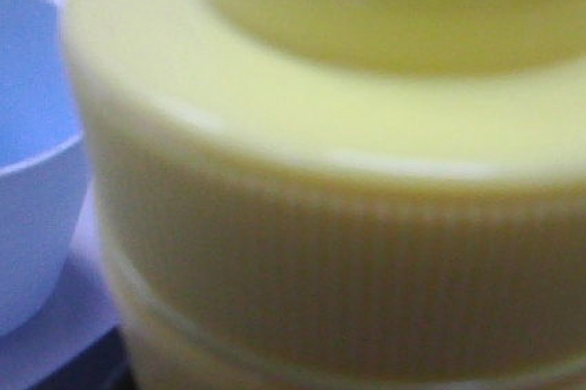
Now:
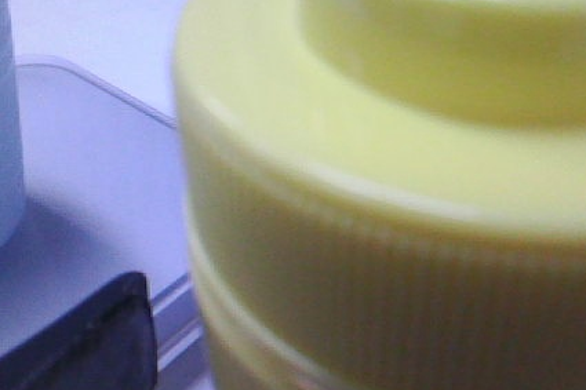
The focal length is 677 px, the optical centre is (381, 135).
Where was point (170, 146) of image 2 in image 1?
hidden
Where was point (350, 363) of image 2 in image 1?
moved
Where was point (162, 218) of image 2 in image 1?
hidden
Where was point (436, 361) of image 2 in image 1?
moved
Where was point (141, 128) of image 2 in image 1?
hidden
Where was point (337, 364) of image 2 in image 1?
moved
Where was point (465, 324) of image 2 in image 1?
moved
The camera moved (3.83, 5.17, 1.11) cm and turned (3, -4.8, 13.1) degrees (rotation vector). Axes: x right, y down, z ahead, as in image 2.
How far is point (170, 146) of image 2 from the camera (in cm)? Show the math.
Match in image 1: hidden, so can't triangulate
Estimated depth ≈ 24.6 cm
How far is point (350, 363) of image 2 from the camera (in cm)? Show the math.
Match in image 1: it moved, so can't triangulate
Estimated depth ≈ 6.5 cm
